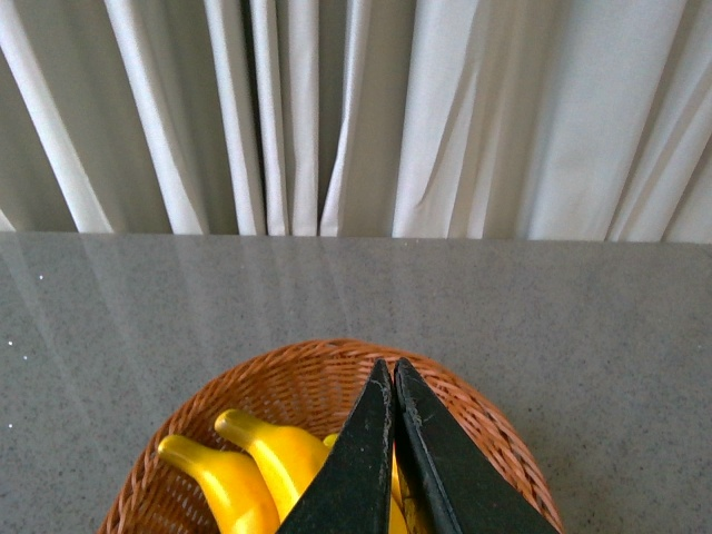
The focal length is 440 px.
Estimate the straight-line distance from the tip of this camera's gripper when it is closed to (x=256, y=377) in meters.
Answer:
0.243

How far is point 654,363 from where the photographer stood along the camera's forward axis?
419 millimetres

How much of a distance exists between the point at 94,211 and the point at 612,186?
0.685 metres

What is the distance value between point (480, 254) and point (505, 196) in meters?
0.087

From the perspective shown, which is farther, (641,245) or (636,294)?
(641,245)

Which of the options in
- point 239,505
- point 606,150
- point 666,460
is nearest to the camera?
point 239,505

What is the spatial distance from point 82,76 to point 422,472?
642mm

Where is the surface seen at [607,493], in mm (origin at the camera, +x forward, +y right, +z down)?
(313, 180, 158)

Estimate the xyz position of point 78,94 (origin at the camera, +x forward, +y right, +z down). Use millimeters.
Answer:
(542, -343, -220)

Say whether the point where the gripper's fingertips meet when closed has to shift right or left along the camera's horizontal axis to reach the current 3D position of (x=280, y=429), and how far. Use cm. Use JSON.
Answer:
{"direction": "left", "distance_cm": 5.2}

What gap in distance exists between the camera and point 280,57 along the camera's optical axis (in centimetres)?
49.7

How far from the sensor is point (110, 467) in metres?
0.329

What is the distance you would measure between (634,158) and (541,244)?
0.487ft

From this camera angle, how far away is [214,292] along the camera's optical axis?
1.692 feet

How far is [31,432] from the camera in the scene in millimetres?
353

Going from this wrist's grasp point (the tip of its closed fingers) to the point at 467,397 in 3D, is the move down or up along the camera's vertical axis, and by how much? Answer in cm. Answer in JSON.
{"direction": "down", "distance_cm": 6.2}

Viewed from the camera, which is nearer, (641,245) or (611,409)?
(611,409)

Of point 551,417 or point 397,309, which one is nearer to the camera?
point 551,417

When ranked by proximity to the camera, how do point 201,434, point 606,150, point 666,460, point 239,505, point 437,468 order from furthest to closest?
point 606,150
point 666,460
point 201,434
point 239,505
point 437,468

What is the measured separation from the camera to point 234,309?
0.488 metres

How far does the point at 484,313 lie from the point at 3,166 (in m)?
0.653

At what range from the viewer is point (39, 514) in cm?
30.0

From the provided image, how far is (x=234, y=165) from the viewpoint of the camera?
572 mm

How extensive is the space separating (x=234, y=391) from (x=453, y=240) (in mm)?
390

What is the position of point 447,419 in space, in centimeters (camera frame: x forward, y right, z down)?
(7.7, 1.6, 2.6)

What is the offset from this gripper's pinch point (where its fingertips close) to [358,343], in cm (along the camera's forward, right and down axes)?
(24.4, -0.6, 3.3)

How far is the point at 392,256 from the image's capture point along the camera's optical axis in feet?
1.901
